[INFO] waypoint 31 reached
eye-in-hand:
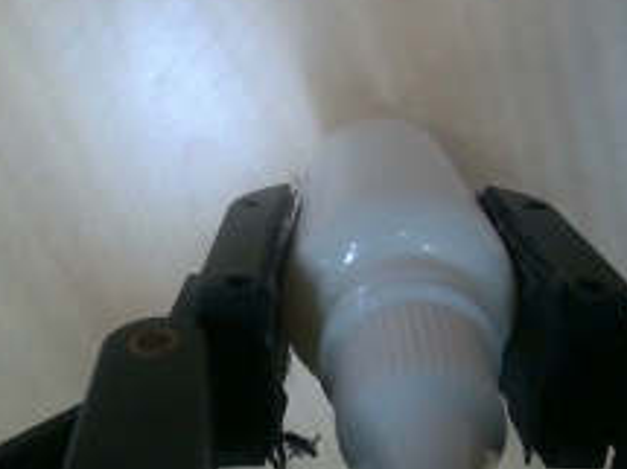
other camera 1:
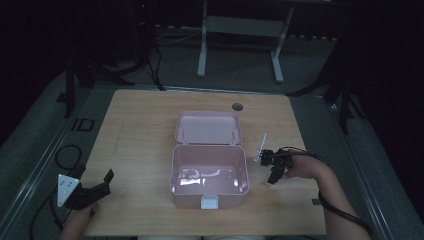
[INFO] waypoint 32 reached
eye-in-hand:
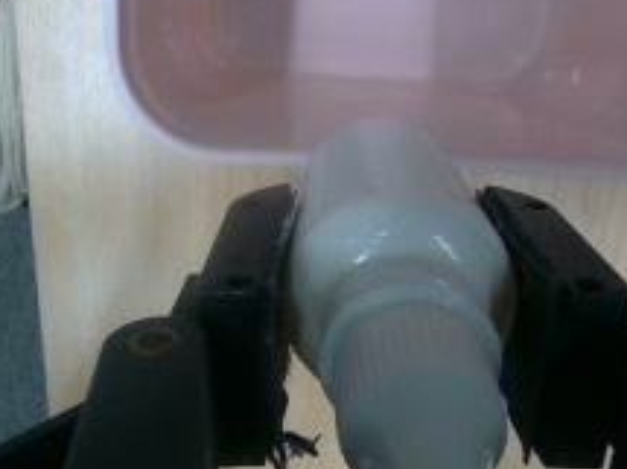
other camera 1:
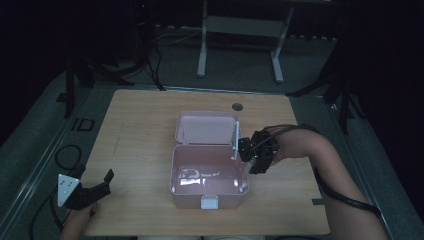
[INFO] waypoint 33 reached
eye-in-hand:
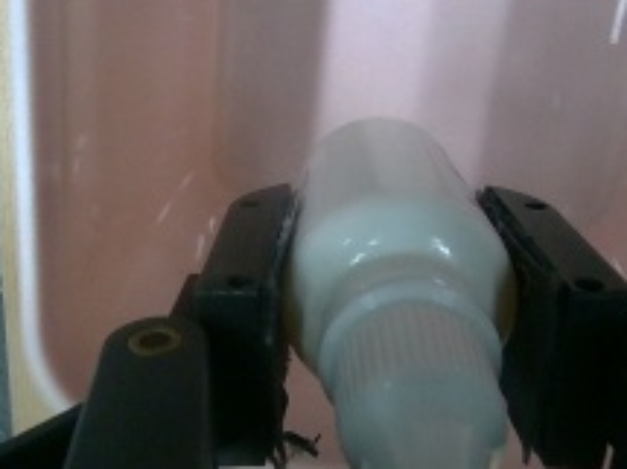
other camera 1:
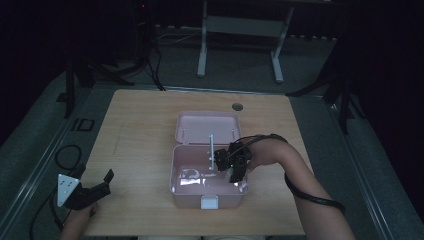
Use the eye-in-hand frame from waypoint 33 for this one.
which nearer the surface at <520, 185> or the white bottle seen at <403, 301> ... white bottle seen at <403, 301>
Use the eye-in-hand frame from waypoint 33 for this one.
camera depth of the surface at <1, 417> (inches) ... 40.1
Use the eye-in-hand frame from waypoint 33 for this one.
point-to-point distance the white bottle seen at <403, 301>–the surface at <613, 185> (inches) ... 6.9
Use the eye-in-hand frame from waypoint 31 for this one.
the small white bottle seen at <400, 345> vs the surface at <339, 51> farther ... surface at <339, 51>
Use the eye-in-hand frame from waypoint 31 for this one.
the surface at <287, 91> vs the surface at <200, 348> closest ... surface at <200, 348>
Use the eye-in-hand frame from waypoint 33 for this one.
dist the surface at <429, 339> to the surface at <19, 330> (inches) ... 8.9
